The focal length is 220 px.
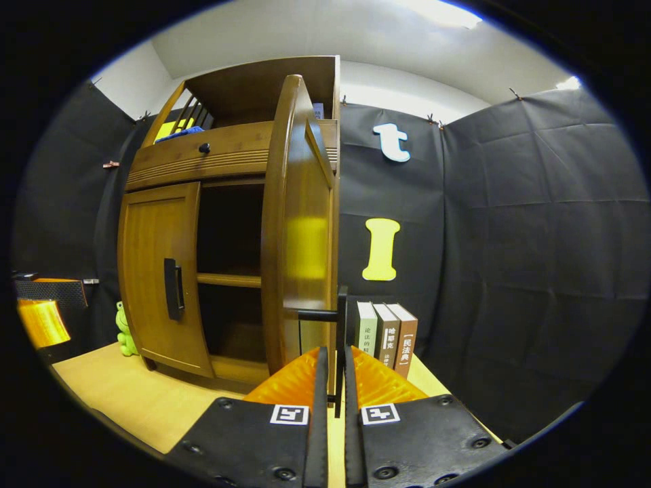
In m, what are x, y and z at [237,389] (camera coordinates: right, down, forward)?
(-0.255, 0.464, 0.447)

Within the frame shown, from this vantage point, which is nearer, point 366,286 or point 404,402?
point 404,402

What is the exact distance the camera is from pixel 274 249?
132 mm

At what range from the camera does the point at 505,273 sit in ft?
2.028

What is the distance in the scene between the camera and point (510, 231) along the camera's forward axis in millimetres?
609

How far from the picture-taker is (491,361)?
1.866 feet

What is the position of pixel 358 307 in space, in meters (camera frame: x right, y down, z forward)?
(0.092, 0.202, 0.582)

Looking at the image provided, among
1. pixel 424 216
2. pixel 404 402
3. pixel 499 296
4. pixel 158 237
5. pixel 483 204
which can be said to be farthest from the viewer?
pixel 424 216

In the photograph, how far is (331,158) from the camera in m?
0.383

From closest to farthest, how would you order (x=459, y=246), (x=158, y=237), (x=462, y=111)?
1. (x=158, y=237)
2. (x=459, y=246)
3. (x=462, y=111)

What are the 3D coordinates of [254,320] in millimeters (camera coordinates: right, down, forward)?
(-273, 331, 751)

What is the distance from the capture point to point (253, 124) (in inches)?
15.57

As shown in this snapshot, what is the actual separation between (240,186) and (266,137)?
12.9cm

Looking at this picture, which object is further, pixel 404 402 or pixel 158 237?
pixel 158 237

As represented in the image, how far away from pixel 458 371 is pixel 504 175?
102.4 centimetres

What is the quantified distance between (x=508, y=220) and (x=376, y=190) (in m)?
0.608

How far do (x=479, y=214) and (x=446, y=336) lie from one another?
0.673 metres

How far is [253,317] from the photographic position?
751 millimetres

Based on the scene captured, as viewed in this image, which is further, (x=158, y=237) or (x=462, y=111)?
(x=462, y=111)

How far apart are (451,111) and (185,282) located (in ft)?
6.689

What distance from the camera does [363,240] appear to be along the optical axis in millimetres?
949

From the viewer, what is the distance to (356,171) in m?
0.948

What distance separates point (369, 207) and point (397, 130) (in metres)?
0.532
